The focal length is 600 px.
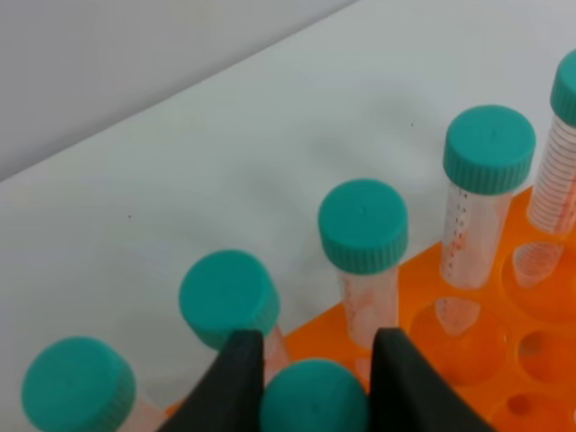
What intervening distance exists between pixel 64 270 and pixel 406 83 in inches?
7.65

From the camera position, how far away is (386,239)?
0.407 ft

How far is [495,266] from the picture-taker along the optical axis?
0.185m

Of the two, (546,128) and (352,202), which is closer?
(352,202)

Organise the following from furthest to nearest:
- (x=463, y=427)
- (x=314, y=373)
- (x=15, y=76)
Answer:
(x=15, y=76) > (x=314, y=373) > (x=463, y=427)

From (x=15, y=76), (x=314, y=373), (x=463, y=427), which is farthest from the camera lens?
(x=15, y=76)

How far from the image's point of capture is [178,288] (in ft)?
0.864

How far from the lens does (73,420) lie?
4.51 inches

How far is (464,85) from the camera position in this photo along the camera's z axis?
1.025 feet

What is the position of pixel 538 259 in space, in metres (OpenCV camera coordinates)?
(0.088, 0.015, 0.209)

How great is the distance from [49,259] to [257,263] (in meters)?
0.183

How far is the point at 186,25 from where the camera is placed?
303 millimetres

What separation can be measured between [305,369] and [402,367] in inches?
0.69

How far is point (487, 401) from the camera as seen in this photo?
167 mm

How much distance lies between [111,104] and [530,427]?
0.796ft

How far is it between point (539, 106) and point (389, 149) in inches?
3.08

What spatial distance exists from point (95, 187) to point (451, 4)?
0.223 m

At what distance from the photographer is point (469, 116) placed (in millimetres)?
143

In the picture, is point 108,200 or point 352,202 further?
point 108,200

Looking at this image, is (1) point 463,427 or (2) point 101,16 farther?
(2) point 101,16

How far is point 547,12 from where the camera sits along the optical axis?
33.6 centimetres

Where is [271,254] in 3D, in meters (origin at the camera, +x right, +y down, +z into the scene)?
(-0.008, 0.017, 0.268)

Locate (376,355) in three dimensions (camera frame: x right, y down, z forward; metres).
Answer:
(0.017, 0.026, 0.111)
